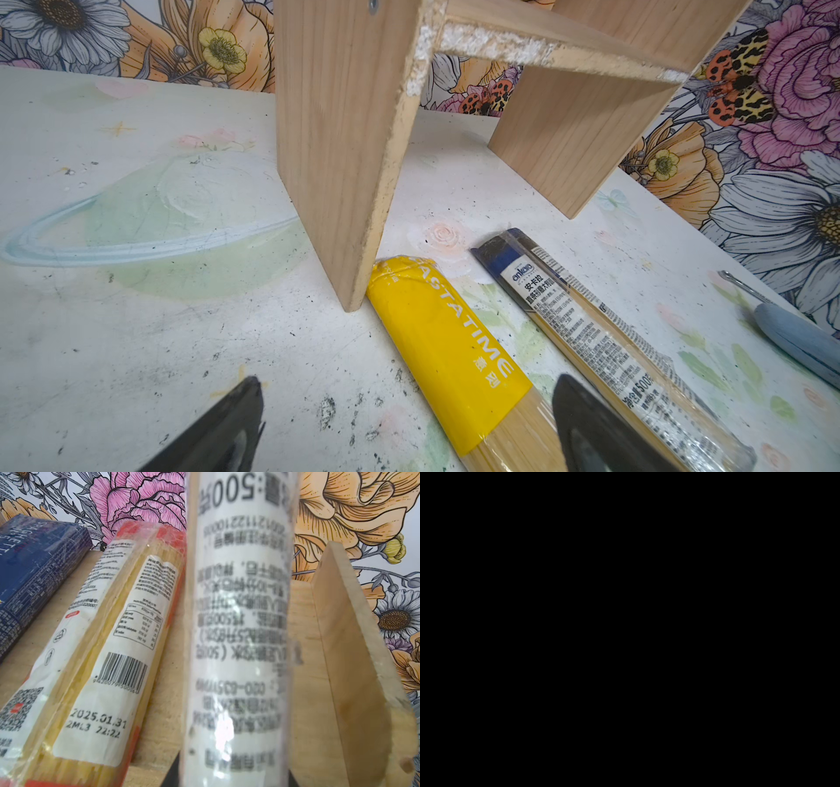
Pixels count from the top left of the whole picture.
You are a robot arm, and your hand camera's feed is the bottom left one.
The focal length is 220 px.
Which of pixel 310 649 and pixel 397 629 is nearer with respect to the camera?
pixel 310 649

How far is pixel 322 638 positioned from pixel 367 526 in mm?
247

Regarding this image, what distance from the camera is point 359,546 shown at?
344 mm

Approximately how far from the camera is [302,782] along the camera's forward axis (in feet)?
0.43

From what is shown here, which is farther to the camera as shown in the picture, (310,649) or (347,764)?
(310,649)

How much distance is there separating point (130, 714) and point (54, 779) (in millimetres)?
41

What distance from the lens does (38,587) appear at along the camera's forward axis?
20.6 cm

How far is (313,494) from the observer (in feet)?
1.06

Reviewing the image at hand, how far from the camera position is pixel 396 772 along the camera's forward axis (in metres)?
0.10

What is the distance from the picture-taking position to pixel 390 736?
10.3 centimetres

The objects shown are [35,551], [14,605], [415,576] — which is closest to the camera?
[14,605]

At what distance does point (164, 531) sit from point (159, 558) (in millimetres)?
47

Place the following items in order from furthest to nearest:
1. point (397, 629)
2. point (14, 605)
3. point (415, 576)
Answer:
point (397, 629), point (415, 576), point (14, 605)

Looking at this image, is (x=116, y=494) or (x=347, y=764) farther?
(x=116, y=494)

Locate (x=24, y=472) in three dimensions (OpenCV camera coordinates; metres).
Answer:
(-0.394, -0.317, 0.505)

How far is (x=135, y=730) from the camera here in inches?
5.45

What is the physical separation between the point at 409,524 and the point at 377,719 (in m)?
0.34

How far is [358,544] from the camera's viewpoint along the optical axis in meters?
0.34

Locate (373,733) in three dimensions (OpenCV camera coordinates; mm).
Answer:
(92, 55, 116)

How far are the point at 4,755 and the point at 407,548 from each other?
0.49 metres

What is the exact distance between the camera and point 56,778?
0.360ft

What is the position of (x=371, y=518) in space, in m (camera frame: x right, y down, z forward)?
(0.247, -0.159, 0.312)

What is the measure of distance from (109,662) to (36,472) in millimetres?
566
